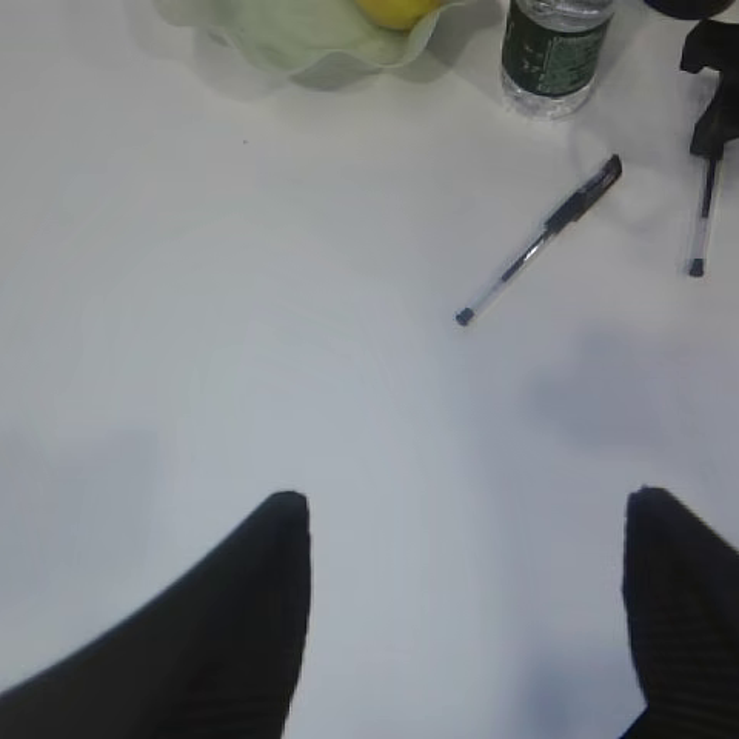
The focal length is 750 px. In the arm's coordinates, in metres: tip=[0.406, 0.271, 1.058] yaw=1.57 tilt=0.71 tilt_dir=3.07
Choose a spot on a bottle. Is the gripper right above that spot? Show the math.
Bottle: pixel (553, 37)
Going straight down, the gripper lands at: (425, 589)
Error right in the picture ≈ 0.064 m
Error up in the picture ≈ 0.289 m
Picture right, in the arm's axes = (cos(yaw), sin(yaw)) = (cos(1.57), sin(1.57)) = (0.001, 1.000)
Picture up, in the arm's axes = (-sin(yaw), cos(yaw)) = (-1.000, 0.001)
Move = error right · picture right + error up · picture up = 0.064 · (0.001, 1.000) + 0.289 · (-1.000, 0.001) = (-0.289, 0.064) m
New position = tip + move = (0.406, 0.271) + (-0.289, 0.064) = (0.117, 0.335) m
Length of the move = √((-0.289)² + 0.064²) = 0.296 m
Lined up (within 0.02 m)? 0.296 ≥ 0.02, so no
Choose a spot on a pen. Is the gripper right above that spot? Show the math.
Pen: pixel (584, 199)
Going straight down, the gripper lands at: (425, 589)
Error right in the picture ≈ 0.093 m
Error up in the picture ≈ 0.229 m
Picture right, in the arm's axes = (cos(yaw), sin(yaw)) = (cos(1.57), sin(1.57)) = (0.001, 1.000)
Picture up, in the arm's axes = (-sin(yaw), cos(yaw)) = (-1.000, 0.001)
Move = error right · picture right + error up · picture up = 0.093 · (0.001, 1.000) + 0.229 · (-1.000, 0.001) = (-0.229, 0.093) m
New position = tip + move = (0.406, 0.271) + (-0.229, 0.093) = (0.177, 0.364) m
Length of the move = √((-0.229)² + 0.093²) = 0.247 m
Lined up (within 0.02 m)? 0.247 ≥ 0.02, so no
